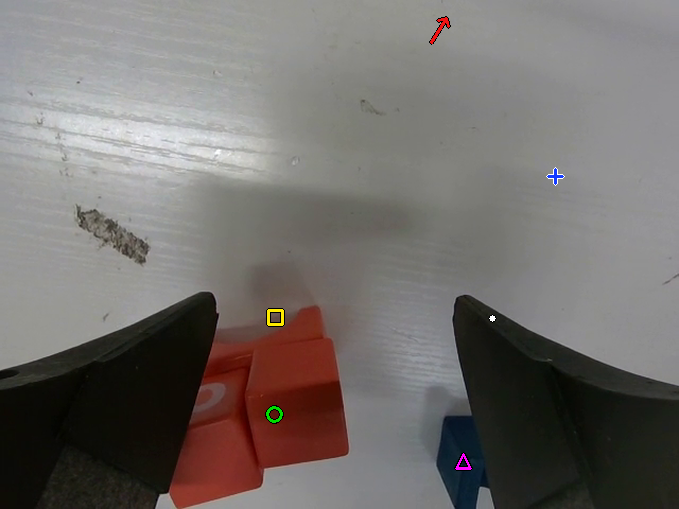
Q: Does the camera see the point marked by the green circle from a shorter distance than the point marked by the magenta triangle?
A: yes
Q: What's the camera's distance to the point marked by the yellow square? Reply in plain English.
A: Approximately 18.4cm.
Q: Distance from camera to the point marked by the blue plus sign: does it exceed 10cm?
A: yes
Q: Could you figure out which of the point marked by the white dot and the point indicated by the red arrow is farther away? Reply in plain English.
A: The point indicated by the red arrow.
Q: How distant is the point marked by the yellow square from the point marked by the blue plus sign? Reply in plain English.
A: Around 13.8cm, point to point.
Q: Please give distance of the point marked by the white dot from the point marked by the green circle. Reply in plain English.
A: Close to 7.2cm.
